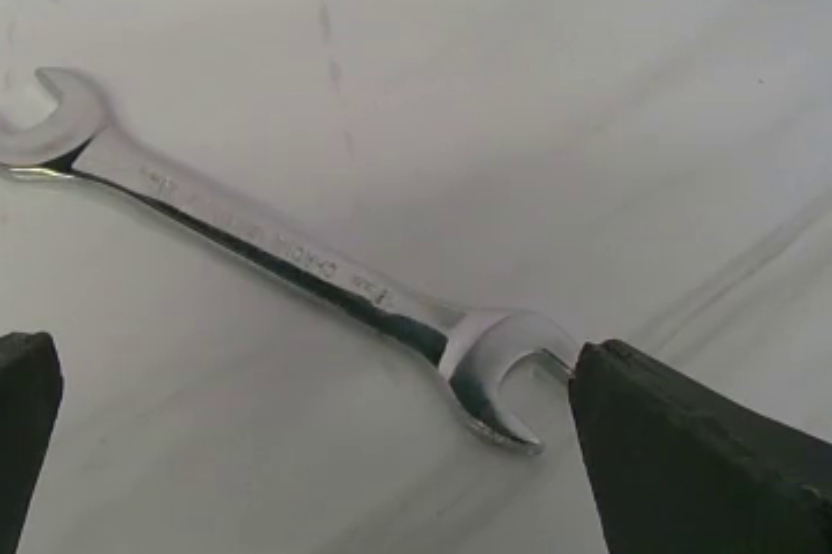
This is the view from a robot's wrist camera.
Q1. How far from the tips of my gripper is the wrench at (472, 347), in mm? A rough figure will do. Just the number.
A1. 76

